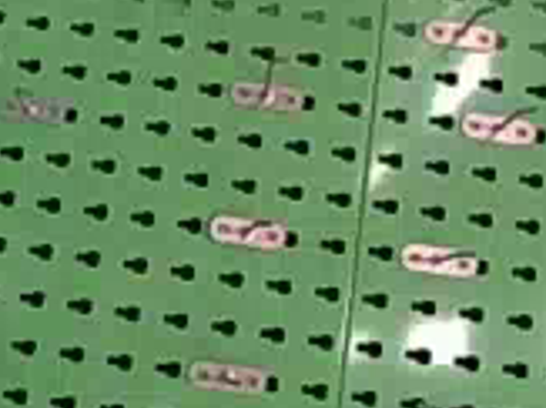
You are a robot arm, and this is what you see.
the depth at point (31, 376), in centimetres? Answer: 70.5
Point (192, 392) — depth, in centimetres? Answer: 71.9
Give the depth of point (182, 235) relative to the camera. Measure in centimetres. Answer: 74.9
How far is point (229, 386) from me, looking through this camera, in centimetres? Answer: 72.6
